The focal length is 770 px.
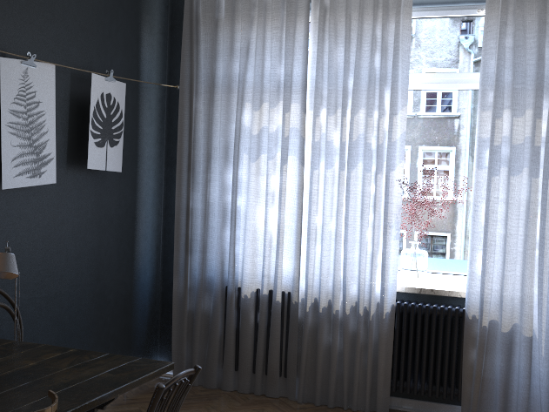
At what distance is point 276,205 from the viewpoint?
5.32 metres

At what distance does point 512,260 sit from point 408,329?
834mm

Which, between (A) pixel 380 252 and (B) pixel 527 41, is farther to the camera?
(A) pixel 380 252

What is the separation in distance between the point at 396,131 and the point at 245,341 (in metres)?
1.76

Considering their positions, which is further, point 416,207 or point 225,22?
point 225,22

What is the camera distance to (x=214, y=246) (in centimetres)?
545

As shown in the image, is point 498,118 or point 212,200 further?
point 212,200

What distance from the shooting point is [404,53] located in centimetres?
497

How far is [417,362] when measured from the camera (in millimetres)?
4996

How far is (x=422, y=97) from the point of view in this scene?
5322mm

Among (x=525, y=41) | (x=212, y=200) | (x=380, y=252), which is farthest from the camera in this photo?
(x=212, y=200)

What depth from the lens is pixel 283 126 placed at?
5.22 meters

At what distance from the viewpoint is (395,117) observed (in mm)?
4961

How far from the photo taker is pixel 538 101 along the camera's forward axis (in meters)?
4.68

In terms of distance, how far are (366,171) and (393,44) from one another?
0.81 metres

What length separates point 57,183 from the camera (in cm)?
447

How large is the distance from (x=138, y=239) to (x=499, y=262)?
7.97 feet

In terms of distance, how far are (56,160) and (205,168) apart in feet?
4.12

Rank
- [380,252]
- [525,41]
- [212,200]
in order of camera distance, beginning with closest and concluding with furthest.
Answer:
[525,41] < [380,252] < [212,200]

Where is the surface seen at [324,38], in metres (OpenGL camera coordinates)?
(0.32, 1.10, -5.13)

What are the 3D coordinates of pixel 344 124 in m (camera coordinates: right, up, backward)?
(0.45, 0.53, -5.06)

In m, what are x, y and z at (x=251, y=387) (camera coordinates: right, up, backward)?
(-0.16, -1.27, -5.38)

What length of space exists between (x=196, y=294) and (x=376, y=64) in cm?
201
